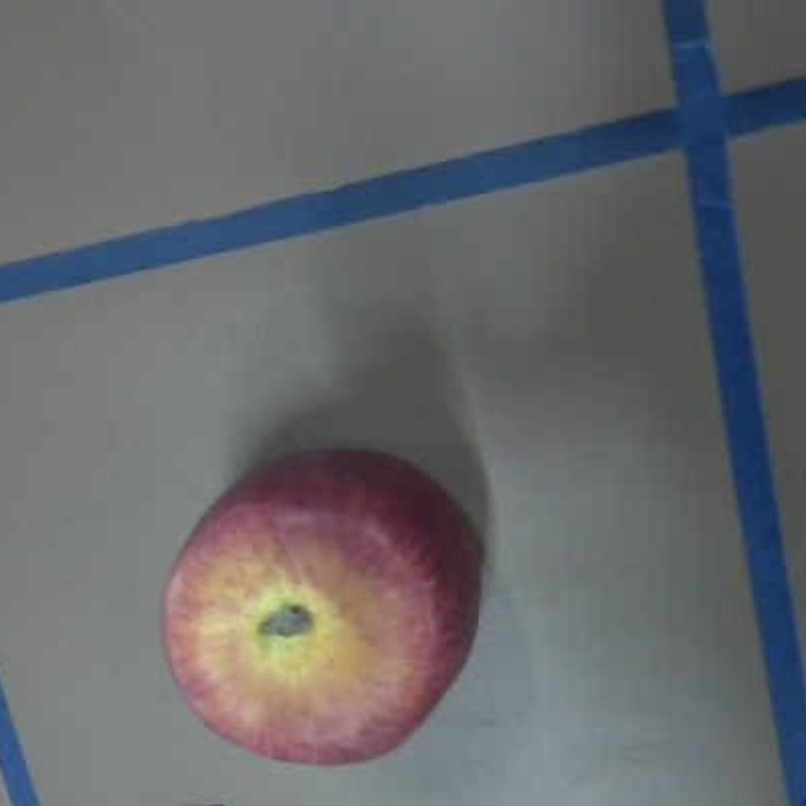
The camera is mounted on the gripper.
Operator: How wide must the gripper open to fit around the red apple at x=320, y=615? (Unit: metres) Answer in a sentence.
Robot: The red apple at x=320, y=615 is roughly 0.066 m across.
